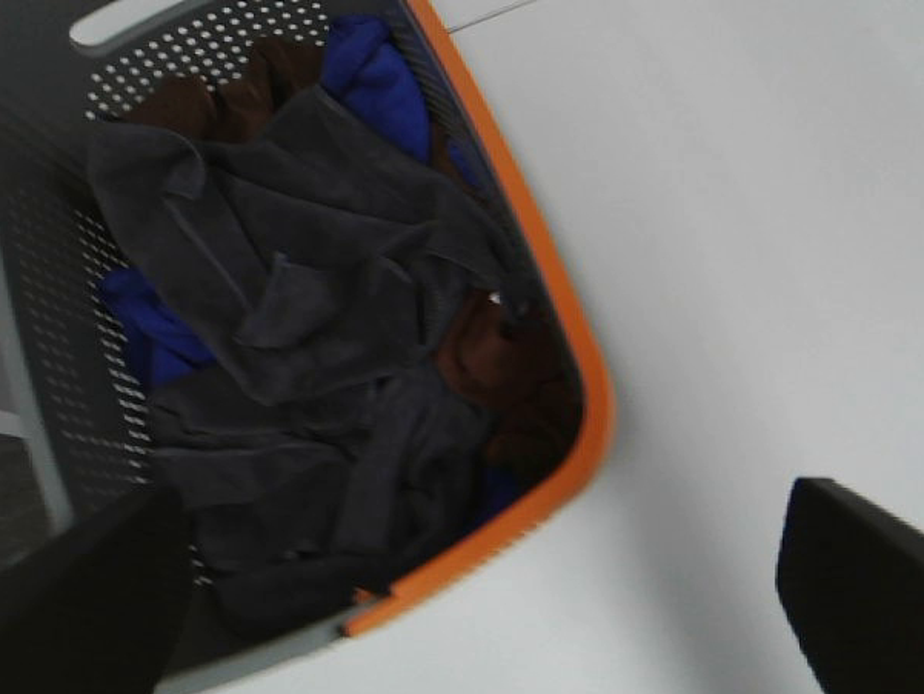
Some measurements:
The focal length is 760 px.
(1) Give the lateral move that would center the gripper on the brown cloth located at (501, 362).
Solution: 13 millimeters right.
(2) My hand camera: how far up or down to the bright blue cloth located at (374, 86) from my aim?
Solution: 48 millimeters up.
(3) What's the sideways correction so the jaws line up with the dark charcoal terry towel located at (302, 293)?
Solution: 96 millimeters left.
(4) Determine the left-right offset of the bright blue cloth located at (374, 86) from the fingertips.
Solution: 64 millimeters left.
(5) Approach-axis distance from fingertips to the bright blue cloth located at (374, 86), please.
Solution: 407 millimeters.
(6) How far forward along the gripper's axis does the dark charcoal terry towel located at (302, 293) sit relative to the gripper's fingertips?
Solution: 296 millimeters.
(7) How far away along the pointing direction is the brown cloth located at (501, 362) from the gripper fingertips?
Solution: 266 millimeters.
